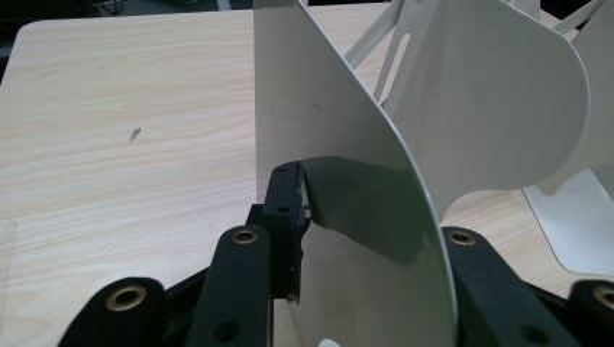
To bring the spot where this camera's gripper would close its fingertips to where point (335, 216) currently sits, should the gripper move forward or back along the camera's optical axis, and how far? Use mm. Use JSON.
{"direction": "back", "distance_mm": 28}

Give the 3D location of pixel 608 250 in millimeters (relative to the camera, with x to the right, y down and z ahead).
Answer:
(245, 63, 253)

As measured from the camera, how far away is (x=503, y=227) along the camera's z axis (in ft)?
0.84

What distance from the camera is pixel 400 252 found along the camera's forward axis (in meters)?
0.06

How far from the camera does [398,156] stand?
60 mm

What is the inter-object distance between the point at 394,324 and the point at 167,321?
0.156 feet

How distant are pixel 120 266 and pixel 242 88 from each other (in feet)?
0.67

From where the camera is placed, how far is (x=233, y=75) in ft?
1.12

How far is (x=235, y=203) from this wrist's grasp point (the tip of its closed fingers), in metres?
0.14

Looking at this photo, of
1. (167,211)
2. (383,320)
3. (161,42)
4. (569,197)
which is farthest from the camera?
(161,42)

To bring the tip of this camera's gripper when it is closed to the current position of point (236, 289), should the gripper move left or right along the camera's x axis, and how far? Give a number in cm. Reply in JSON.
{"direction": "left", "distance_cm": 2.2}

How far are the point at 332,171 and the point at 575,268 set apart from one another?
0.866 ft

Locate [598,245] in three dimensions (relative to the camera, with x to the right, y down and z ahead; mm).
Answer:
(239, 59, 255)

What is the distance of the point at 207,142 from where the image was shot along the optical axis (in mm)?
276

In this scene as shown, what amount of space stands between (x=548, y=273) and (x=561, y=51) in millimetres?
193

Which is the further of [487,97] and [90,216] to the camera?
[90,216]

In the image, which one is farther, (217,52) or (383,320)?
(217,52)

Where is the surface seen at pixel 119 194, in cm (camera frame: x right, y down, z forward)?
(-14.0, 1.6, 23.4)

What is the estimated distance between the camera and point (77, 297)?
187 millimetres

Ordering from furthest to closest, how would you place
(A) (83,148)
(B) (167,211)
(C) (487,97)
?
(A) (83,148) > (B) (167,211) > (C) (487,97)

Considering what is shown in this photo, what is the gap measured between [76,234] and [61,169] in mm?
64

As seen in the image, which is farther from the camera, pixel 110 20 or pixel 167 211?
pixel 110 20

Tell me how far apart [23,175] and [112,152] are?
0.06m

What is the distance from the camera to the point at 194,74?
1.099 ft

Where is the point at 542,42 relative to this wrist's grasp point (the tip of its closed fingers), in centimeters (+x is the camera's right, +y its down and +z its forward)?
(7.8, -5.6, 0.2)

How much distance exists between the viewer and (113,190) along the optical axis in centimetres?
23.5

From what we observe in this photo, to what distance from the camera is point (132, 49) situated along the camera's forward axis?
35.1cm
